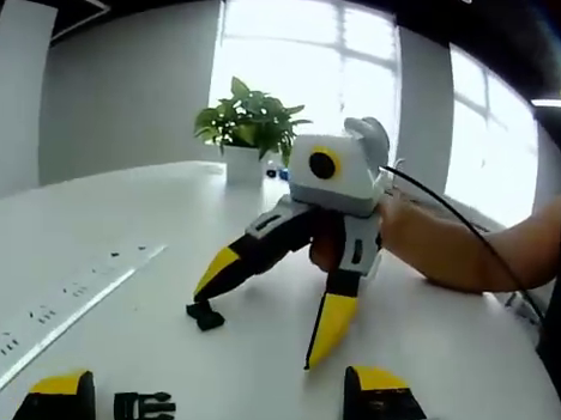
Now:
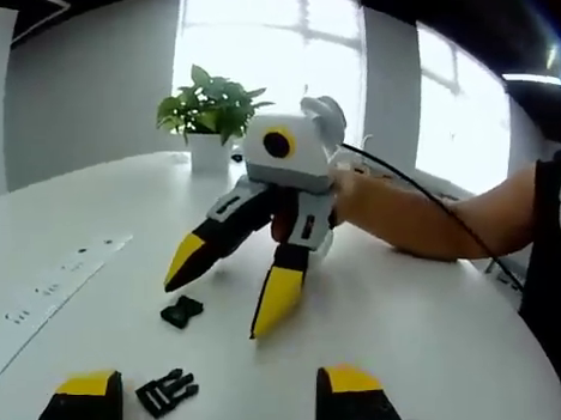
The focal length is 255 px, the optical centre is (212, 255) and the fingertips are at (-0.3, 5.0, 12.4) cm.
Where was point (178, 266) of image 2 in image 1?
[208, 278]
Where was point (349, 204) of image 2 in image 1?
[389, 229]
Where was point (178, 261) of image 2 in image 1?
[209, 273]
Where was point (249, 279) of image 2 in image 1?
[278, 297]
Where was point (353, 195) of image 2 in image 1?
[393, 221]
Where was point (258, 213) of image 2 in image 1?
[298, 233]
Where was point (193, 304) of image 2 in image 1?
[215, 317]
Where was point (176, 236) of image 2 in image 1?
[211, 249]
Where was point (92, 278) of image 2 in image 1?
[124, 283]
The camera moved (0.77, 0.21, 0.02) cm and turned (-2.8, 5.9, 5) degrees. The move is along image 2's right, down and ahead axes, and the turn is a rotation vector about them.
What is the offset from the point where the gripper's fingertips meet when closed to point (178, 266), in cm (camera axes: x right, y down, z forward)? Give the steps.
Same point in image 1: (208, 278)
Lens distortion: small
Without the rotation = (208, 278) rotated by (2.8, -5.9, -5) degrees = (183, 267)
Disparity in x = 183 - 178 = 5 px, too small to triangulate
Depth ~ 19.1 cm
Right of the camera = (x - centre x) * depth / focal length = (178 - 212) * 19.1 / 255 = -2.5 cm
Down from the camera = (y - centre y) * depth / focal length = (266 - 255) * 19.1 / 255 = 0.8 cm
Offset = (right, down, depth) - fingertips = (-2.5, 0.8, 19.1) - (-0.3, 5.0, 12.4) = (-2.2, -4.2, 6.7) cm
Between the fingers? no
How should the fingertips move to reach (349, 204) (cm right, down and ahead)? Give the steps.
Same point in image 1: (389, 229)
Lens distortion: too large to triangulate
Depth ~ 25.7 cm
Right of the camera ~ 15.6 cm
Down from the camera ~ -6.0 cm
Offset = (right, down, depth) - fingertips = (15.6, -6.0, 25.7) - (-0.3, 5.0, 12.4) = (15.9, -11.0, 13.3) cm
Between the fingers? no
